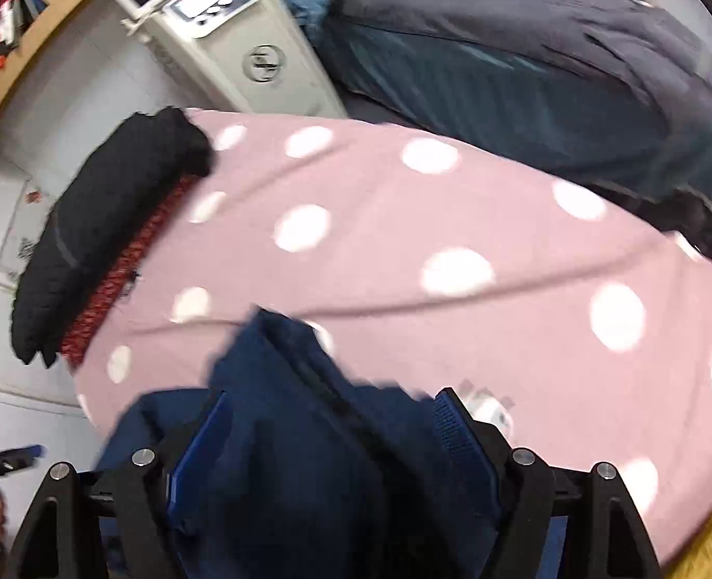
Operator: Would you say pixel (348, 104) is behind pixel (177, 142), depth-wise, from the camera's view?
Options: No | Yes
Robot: Yes
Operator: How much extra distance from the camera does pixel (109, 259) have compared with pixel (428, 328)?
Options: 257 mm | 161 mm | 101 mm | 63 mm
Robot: 101 mm
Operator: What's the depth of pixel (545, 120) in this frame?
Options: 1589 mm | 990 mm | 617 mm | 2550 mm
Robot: 617 mm
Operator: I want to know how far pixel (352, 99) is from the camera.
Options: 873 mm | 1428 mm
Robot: 1428 mm
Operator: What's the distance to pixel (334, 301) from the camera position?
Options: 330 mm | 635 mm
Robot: 330 mm
